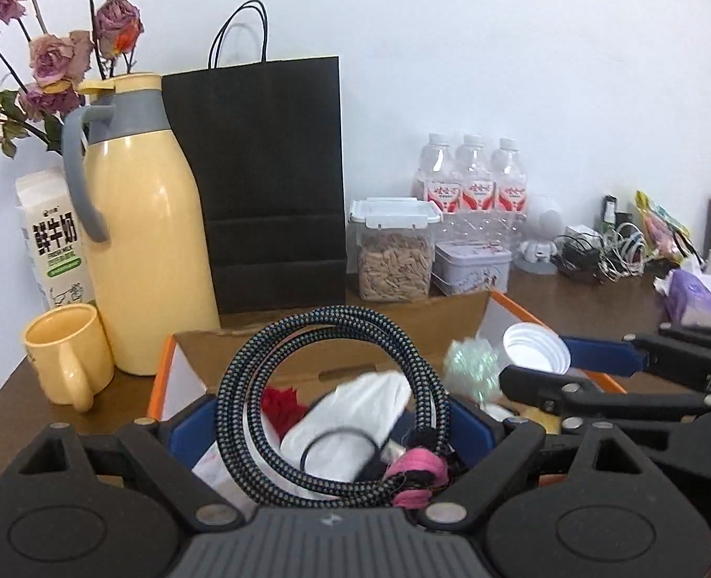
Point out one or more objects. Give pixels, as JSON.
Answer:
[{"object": "coiled braided cable", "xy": [329, 409]}]

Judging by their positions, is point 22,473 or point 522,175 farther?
point 522,175

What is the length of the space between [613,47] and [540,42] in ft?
0.666

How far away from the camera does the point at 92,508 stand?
4.9cm

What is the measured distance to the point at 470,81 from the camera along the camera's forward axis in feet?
1.835

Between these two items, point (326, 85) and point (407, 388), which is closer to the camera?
point (407, 388)

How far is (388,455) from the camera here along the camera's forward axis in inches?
8.37

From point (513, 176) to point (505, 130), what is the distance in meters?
0.088

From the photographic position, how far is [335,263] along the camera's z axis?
514 mm

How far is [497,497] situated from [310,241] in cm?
45.6

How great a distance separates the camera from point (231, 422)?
5.15 inches

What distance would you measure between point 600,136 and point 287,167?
0.617 m

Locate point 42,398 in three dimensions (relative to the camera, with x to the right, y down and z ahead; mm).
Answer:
(-348, 119, 321)

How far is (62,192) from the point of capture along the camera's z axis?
0.377 metres

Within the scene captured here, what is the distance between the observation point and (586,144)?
632mm

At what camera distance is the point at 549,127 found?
609 millimetres

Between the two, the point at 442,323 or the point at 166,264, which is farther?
the point at 442,323

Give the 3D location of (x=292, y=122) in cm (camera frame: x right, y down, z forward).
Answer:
(-7.5, -20.2, 44.1)
